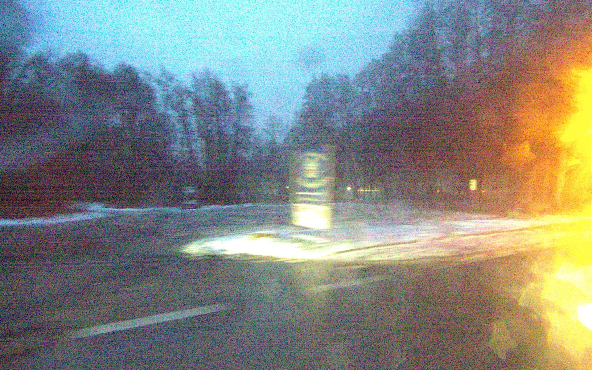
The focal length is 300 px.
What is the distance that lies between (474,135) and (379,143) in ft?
61.2

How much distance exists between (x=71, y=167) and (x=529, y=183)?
1513 inches

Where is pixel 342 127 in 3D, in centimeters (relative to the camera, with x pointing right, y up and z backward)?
(790, 1033, -5456)

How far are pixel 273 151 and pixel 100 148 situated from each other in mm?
25791

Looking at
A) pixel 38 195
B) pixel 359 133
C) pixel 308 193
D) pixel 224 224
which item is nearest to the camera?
pixel 308 193

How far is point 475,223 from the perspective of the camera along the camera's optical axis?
39.9 ft

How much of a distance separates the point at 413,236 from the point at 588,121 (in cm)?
1959

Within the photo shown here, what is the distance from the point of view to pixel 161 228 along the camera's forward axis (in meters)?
11.8

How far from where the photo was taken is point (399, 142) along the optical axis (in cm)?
3517

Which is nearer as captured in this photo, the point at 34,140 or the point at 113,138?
the point at 34,140

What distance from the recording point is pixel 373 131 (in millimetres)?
41847

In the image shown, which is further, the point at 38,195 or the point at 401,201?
the point at 401,201

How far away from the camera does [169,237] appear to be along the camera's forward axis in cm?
988

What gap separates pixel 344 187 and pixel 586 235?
39.7m

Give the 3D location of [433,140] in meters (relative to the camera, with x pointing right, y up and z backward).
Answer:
(15.25, 5.04, -34.11)

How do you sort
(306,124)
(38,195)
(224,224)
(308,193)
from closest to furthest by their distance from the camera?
(308,193)
(224,224)
(38,195)
(306,124)

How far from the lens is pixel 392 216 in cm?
1671

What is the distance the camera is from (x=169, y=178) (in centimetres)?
4687

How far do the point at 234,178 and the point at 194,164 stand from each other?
25.2ft

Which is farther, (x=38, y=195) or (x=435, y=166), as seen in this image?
(x=435, y=166)

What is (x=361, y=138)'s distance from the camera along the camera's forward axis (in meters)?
44.9

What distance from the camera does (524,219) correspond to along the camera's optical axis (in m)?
13.0

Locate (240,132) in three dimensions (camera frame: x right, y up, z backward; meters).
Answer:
(-8.39, 7.69, -44.53)
